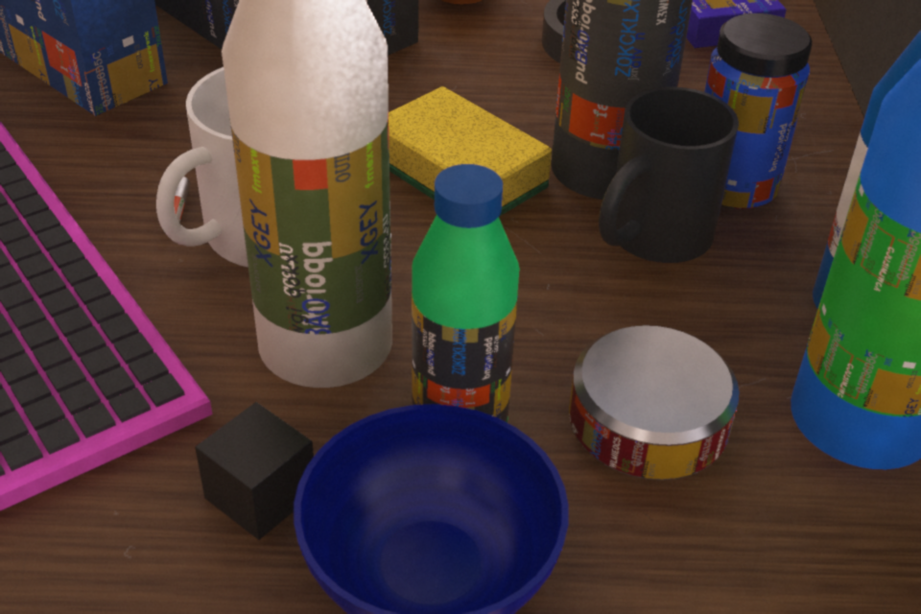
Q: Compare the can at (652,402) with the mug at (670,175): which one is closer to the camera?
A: The can.
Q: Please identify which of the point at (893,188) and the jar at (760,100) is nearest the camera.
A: The point at (893,188).
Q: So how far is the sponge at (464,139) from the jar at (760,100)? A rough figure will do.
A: Roughly 0.19 m.
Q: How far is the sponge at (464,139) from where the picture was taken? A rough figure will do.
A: Roughly 0.77 m.
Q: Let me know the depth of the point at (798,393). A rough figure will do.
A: Roughly 0.62 m.
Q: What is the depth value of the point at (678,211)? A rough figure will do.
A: Roughly 0.70 m.
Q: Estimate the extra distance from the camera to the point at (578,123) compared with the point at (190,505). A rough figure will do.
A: Roughly 0.17 m.
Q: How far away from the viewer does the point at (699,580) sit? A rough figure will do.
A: Roughly 0.55 m.
